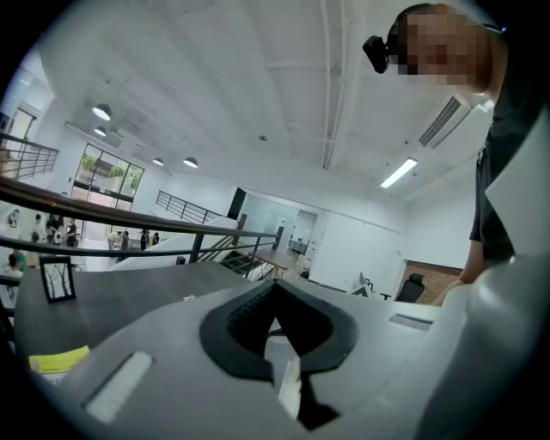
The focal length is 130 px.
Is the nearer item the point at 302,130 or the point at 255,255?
the point at 255,255

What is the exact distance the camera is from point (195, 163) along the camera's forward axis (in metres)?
3.795

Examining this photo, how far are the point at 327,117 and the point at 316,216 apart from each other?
4183mm

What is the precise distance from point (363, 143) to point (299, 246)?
457.6 centimetres

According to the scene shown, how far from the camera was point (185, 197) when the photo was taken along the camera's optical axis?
5.378m

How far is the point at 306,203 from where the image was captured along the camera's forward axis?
3854 millimetres

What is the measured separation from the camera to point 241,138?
3.840m

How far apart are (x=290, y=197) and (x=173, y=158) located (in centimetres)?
655.5

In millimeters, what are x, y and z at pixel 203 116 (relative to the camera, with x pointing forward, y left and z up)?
(2958, 2105, 2980)

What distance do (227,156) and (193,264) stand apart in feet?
16.679

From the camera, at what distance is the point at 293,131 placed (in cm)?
297.9

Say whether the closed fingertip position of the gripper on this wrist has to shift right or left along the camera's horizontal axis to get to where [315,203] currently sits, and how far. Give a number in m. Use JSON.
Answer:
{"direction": "right", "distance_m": 1.224}

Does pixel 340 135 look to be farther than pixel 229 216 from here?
No

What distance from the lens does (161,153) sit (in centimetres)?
488.9

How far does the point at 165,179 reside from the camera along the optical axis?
5.744 m

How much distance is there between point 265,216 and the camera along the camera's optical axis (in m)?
5.597

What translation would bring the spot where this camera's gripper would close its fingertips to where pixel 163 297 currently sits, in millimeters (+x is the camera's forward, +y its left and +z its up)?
(296, 490, -297)

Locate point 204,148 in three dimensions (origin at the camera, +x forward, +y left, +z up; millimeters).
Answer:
(4822, 3012, 2992)

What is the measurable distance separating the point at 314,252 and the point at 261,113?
4.542 meters

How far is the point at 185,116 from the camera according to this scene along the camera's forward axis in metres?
2.934

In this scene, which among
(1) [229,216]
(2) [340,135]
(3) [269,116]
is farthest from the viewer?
(1) [229,216]

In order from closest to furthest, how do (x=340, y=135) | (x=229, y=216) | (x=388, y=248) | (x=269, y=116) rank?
(x=340, y=135) → (x=269, y=116) → (x=388, y=248) → (x=229, y=216)

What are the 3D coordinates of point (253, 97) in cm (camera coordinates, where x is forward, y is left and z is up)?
(217.6, 44.6, 257.8)

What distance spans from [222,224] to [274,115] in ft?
9.922

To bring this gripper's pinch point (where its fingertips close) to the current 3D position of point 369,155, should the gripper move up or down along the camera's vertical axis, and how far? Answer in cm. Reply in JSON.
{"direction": "up", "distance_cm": 154.0}

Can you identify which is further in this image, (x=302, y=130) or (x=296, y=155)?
(x=296, y=155)

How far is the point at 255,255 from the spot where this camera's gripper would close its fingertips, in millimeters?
1969
